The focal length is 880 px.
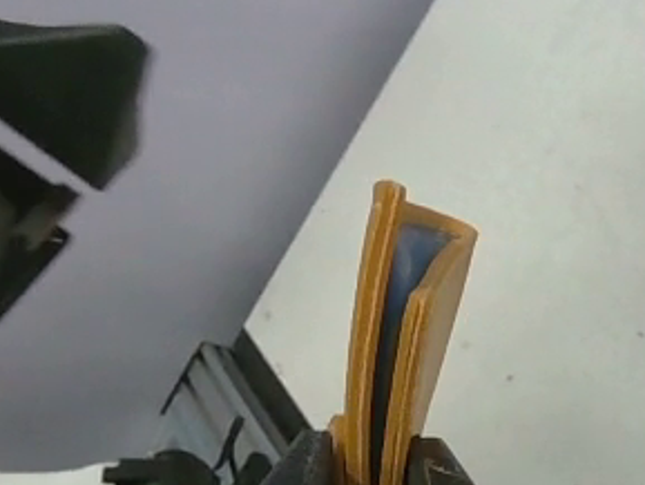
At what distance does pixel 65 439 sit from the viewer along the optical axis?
0.900 m

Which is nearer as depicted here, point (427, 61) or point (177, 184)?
point (427, 61)

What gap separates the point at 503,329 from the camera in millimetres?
580

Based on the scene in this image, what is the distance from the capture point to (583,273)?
543 millimetres

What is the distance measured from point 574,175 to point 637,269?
0.318ft

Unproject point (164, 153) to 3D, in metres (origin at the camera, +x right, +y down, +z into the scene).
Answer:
(-0.144, -0.080, 0.834)

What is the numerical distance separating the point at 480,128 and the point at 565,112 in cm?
8.6

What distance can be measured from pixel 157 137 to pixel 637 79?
43.5 centimetres

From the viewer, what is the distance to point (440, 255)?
13.5 cm

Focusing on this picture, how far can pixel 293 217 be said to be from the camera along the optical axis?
909mm

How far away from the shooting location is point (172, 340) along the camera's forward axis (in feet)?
2.975

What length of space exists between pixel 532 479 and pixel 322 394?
0.246m

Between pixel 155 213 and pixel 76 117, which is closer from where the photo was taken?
pixel 76 117

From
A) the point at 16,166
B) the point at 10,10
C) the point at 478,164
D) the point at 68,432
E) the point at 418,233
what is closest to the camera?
the point at 418,233

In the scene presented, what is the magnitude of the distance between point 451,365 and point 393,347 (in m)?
0.491

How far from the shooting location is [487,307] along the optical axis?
60.1cm

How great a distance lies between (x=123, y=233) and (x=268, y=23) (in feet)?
0.771

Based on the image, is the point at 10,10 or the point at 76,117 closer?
the point at 76,117

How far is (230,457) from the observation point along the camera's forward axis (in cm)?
77.8

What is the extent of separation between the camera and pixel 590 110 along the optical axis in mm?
596

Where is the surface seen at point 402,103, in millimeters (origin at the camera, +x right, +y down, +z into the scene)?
(72, -121, 793)

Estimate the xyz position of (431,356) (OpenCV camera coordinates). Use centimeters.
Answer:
(1.7, 1.7, 13.3)

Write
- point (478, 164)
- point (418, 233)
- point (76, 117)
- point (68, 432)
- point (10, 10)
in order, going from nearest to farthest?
point (418, 233) < point (76, 117) < point (478, 164) < point (10, 10) < point (68, 432)
